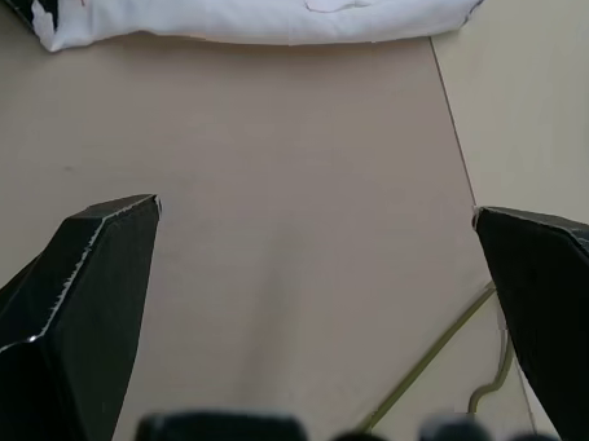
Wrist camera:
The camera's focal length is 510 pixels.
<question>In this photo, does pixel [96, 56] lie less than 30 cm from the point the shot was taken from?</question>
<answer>Yes</answer>
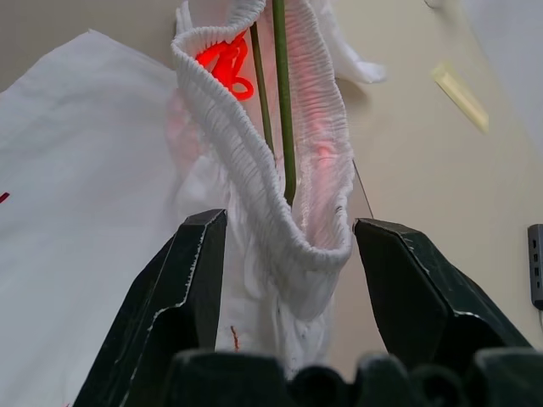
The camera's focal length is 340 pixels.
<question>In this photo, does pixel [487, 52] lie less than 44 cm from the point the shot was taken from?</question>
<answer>No</answer>
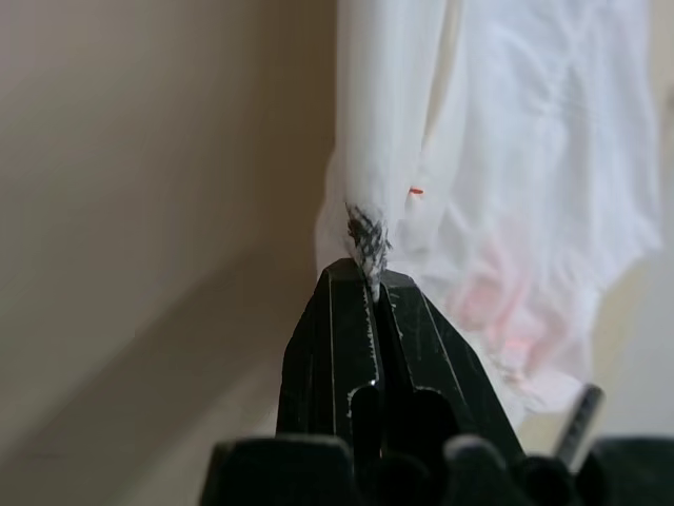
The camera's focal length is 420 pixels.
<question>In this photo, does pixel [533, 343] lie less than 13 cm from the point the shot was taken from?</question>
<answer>No</answer>
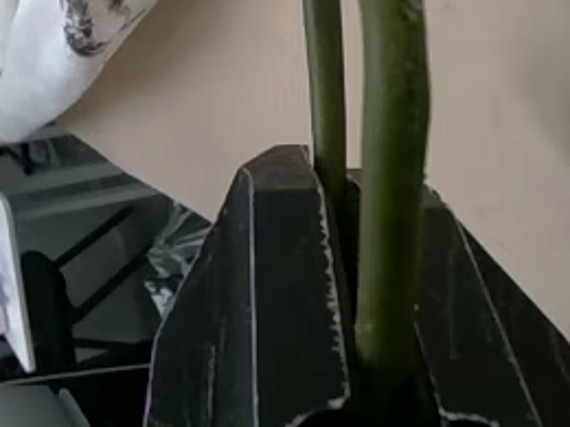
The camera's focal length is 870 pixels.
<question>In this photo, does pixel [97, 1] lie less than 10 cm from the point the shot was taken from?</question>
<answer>No</answer>
